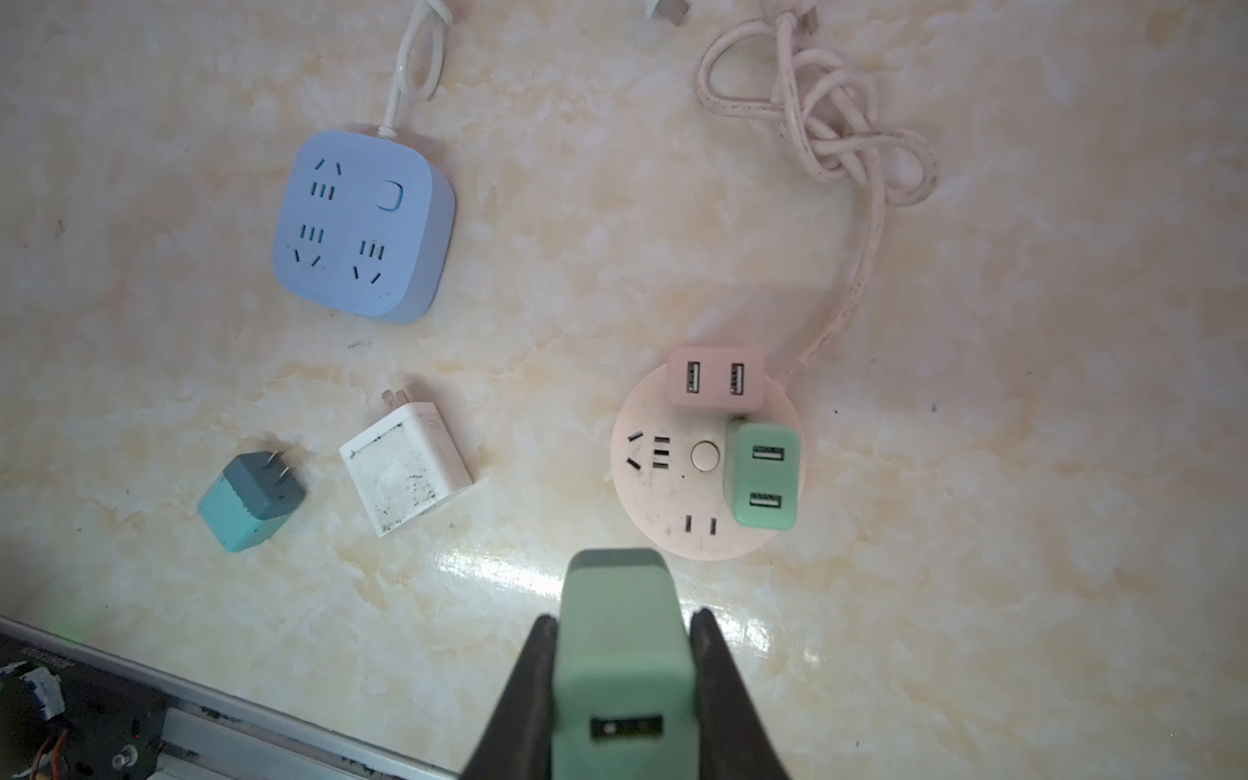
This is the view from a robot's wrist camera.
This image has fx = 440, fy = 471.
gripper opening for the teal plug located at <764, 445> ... 2.9 cm
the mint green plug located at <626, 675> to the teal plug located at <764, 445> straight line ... 12.3 cm
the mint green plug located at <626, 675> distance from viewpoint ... 7.4 cm
